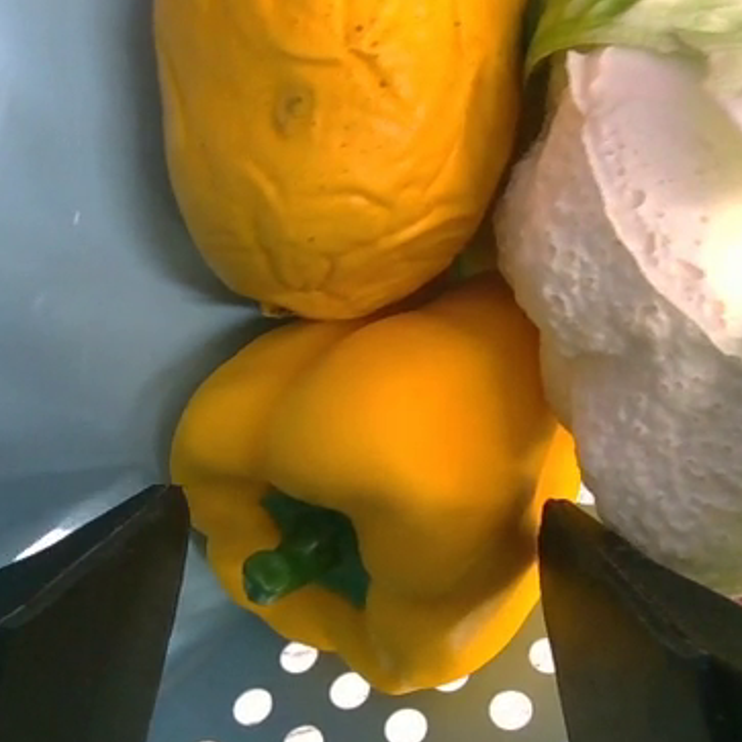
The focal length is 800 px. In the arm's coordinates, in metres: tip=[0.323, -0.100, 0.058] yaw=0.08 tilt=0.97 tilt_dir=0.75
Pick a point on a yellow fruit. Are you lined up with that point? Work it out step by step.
Yellow fruit: at (340, 52)
Where the gripper would land if it went straight down: (355, 519)
Offset right in the picture ≈ -0.013 m
Offset up in the picture ≈ 0.078 m
Picture right, in the arm's axes = (cos(yaw), sin(yaw)) = (cos(0.08), sin(0.08)) = (0.997, 0.080)
Picture up, in the arm's axes = (-sin(yaw), cos(yaw)) = (-0.080, 0.997)
Move = offset right · picture right + offset up · picture up = -0.013 · (0.997, 0.080) + 0.078 · (-0.080, 0.997) = (-0.019, 0.077) m
New position = tip + move = (0.323, -0.100) + (-0.019, 0.077) = (0.304, -0.023) m
Distance to move = √((-0.019)² + 0.077²) = 0.079 m
Lined up (within 0.02 m)? 0.079 ≥ 0.02, so no
